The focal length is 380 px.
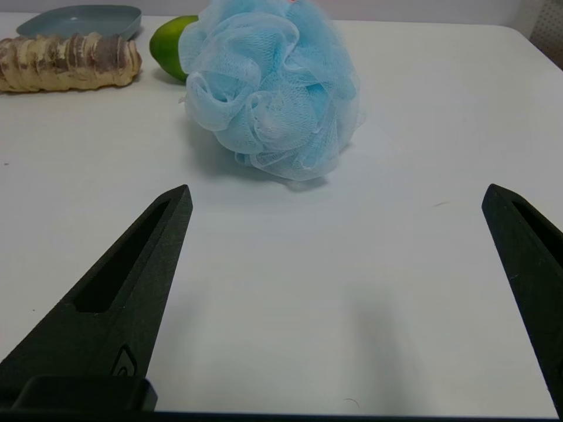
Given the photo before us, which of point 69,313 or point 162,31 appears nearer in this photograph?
point 69,313

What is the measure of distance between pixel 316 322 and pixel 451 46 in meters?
0.448

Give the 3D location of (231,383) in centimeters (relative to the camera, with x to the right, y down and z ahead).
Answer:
(-2.4, 8.3, 18.4)

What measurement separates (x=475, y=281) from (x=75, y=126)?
0.355 meters

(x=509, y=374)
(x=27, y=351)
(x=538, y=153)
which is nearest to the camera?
(x=27, y=351)

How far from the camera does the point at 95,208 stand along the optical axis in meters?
0.277

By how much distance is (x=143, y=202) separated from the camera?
0.921ft

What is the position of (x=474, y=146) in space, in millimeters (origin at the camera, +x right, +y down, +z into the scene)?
(169, -56, 323)

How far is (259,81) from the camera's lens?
23.5 centimetres

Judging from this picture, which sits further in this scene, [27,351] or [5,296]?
[5,296]

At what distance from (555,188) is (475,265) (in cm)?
11.7

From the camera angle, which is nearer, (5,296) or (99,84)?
(5,296)

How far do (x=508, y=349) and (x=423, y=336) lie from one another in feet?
0.144

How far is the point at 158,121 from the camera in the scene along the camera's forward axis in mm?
361

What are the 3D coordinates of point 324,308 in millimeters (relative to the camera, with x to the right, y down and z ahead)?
(24, 55, 212)

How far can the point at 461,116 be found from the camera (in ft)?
1.181

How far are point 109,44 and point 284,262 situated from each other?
1.023 feet

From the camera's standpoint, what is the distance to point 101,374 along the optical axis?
0.067 m

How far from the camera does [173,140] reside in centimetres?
33.8

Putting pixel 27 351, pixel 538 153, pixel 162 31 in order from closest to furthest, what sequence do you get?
1. pixel 27 351
2. pixel 538 153
3. pixel 162 31

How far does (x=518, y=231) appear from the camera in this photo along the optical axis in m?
0.095

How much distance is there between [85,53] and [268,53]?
0.823 feet

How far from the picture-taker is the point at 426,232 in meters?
0.251
